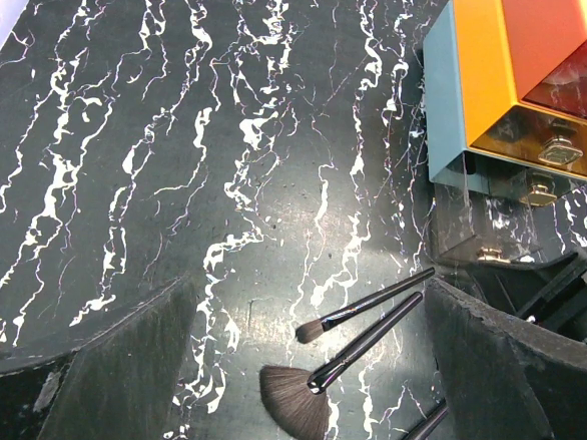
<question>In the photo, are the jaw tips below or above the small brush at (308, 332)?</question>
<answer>Above</answer>
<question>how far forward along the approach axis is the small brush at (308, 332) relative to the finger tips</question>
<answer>Approximately 0.085 m</answer>
